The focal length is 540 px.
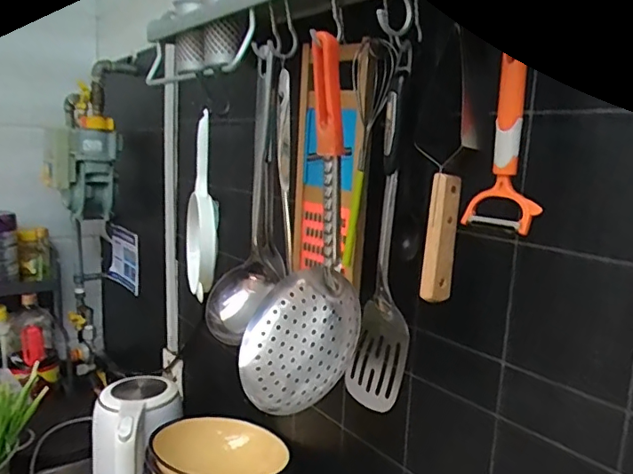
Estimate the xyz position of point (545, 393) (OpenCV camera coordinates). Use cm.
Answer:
(20.0, 13.7, 46.9)

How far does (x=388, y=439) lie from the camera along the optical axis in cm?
66.8

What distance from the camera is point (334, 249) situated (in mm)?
518

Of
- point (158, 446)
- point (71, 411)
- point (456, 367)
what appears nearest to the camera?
point (456, 367)

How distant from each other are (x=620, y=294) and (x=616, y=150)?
110 mm

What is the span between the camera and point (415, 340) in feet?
1.86

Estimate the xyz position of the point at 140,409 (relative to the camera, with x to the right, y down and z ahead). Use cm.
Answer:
(-27.6, 27.2, 84.5)

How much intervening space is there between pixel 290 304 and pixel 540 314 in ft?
0.78

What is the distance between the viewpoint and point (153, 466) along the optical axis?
2.362 feet

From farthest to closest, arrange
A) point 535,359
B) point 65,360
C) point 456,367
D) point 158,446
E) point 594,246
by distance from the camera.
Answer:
point 65,360 → point 158,446 → point 456,367 → point 535,359 → point 594,246

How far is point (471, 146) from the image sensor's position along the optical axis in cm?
45.4

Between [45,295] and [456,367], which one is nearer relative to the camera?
[456,367]

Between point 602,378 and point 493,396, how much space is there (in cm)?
10.8

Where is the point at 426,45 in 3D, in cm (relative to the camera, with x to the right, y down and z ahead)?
(10.4, -18.1, 50.9)

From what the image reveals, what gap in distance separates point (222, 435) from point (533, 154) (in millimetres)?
590

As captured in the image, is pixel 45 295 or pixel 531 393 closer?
pixel 531 393

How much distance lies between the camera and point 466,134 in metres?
0.45

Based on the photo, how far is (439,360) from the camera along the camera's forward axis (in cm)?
55.2

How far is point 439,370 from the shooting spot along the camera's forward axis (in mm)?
552

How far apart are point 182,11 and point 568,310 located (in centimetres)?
62.9

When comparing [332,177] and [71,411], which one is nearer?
[332,177]

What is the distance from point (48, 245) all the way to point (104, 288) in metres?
0.19

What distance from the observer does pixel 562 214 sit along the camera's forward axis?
449 mm
